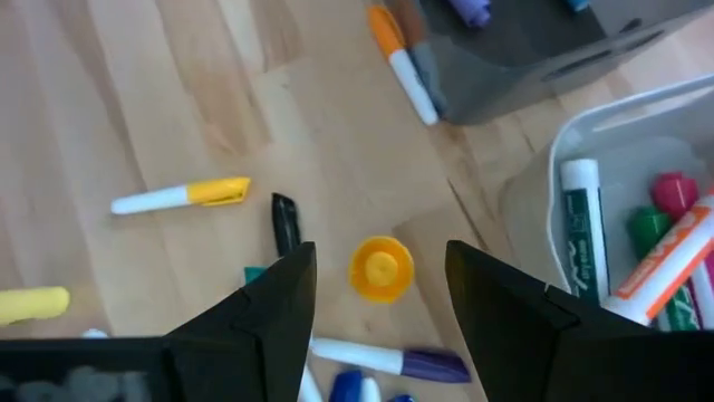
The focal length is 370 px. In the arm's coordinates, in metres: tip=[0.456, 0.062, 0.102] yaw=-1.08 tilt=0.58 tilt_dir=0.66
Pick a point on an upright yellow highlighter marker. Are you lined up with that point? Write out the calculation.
Upright yellow highlighter marker: at (380, 269)
Spot straight below the gripper: (389, 262)
Gap right in the image ≈ -0.002 m
Gap up in the image ≈ -0.002 m
Image right, in the arm's axes = (cos(yaw), sin(yaw)) = (cos(-1.08), sin(-1.08)) = (0.471, -0.882)
Image up, in the arm's axes = (-sin(yaw), cos(yaw)) = (0.882, 0.471)
Move = gap right × image right + gap up × image up = -0.002 × (0.471, -0.882) + (-0.002) × (0.882, 0.471) = (-0.003, 0.001) m
New position = tip + move = (0.456, 0.062) + (-0.003, 0.001) = (0.453, 0.063) m
Distance to move = √((-0.003)² + 0.001²) = 0.003 m
Lined up (within 0.02 m)? 0.003 < 0.02, so yes
